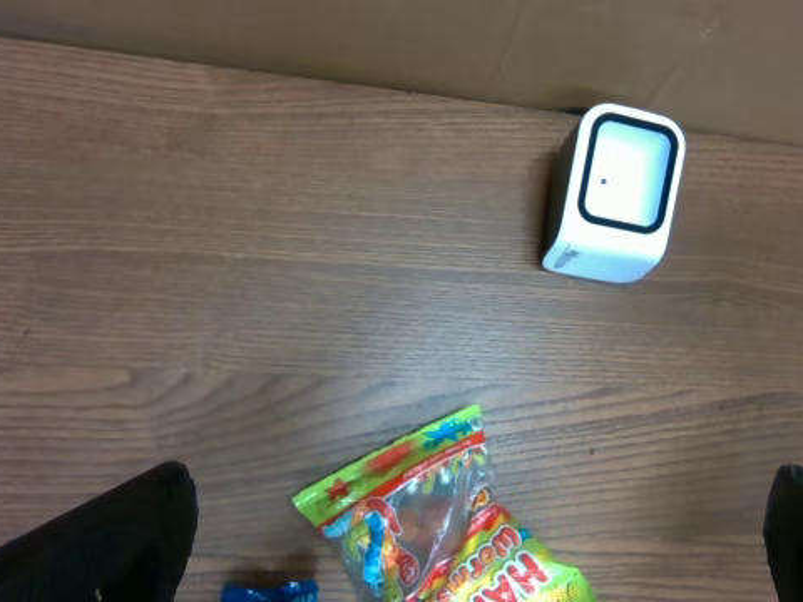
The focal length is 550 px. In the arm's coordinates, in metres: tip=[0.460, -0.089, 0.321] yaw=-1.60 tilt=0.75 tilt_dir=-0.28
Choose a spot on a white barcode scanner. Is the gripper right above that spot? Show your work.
White barcode scanner: pixel (618, 164)
Spot straight below the gripper: (367, 461)
Error right in the picture ≈ 0.170 m
Error up in the picture ≈ 0.220 m
Picture right, in the arm's axes = (cos(yaw), sin(yaw)) = (cos(-1.60), sin(-1.60)) = (-0.029, -1.000)
Picture up, in the arm's axes = (-sin(yaw), cos(yaw)) = (1.000, -0.029)
Move = error right · picture right + error up · picture up = 0.170 · (-0.029, -1.000) + 0.220 · (1.000, -0.029) = (0.215, -0.176) m
Target = tip + move = (0.460, -0.089) + (0.215, -0.176) = (0.675, -0.265) m
Length of the move = √(0.215² + (-0.176)²) = 0.278 m
Lined up (within 0.02 m)? 0.278 ≥ 0.02, so no
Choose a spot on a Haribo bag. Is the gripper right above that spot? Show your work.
Haribo bag: pixel (435, 544)
Spot straight below the gripper: (367, 461)
Error right in the picture ≈ 0.046 m
Error up in the picture ≈ -0.052 m
Picture right, in the arm's axes = (cos(yaw), sin(yaw)) = (cos(-1.60), sin(-1.60)) = (-0.029, -1.000)
Picture up, in the arm's axes = (-sin(yaw), cos(yaw)) = (1.000, -0.029)
Move = error right · picture right + error up · picture up = 0.046 · (-0.029, -1.000) + (-0.052) · (1.000, -0.029) = (-0.053, -0.044) m
Target = tip + move = (0.460, -0.089) + (-0.053, -0.044) = (0.407, -0.133) m
Length of the move = √((-0.053)² + (-0.044)²) = 0.069 m
Lined up (within 0.02 m)? 0.069 ≥ 0.02, so no
